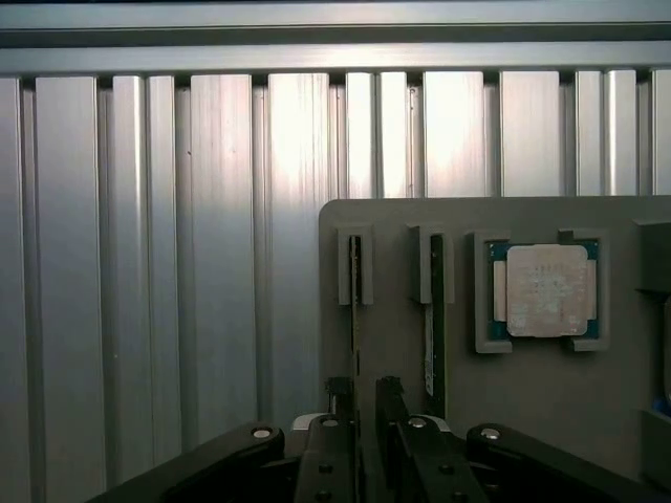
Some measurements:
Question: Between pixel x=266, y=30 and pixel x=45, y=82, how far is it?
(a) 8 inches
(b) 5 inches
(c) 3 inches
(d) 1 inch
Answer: b

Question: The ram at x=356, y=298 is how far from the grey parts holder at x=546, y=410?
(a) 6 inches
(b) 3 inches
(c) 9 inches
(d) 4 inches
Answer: d

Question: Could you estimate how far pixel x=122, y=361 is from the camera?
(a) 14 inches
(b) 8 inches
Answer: b

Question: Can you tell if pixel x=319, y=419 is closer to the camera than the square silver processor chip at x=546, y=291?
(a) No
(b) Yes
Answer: b

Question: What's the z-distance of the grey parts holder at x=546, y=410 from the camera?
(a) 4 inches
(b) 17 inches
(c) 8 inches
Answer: c

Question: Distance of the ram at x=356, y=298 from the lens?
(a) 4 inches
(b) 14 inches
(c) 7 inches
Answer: c

